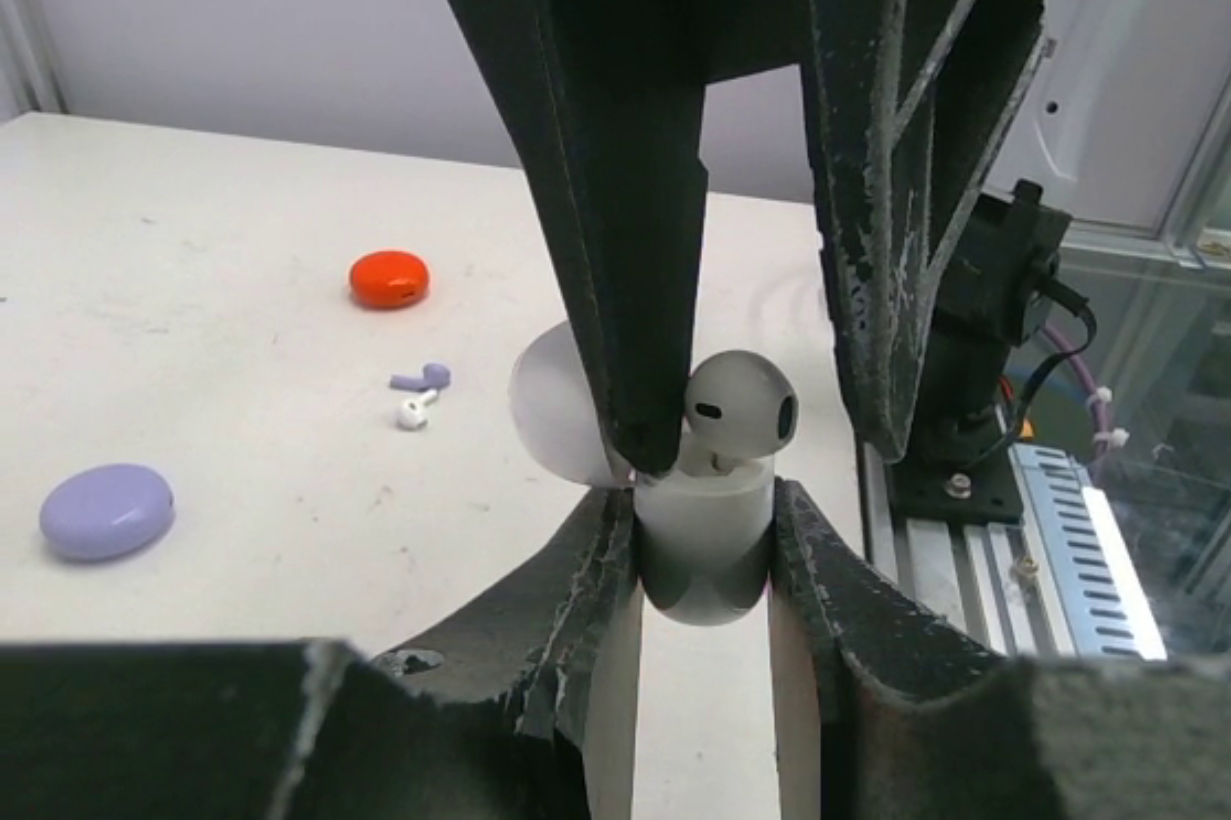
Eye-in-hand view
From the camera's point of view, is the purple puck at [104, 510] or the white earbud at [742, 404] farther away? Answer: the purple puck
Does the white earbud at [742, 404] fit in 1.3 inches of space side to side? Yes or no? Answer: yes
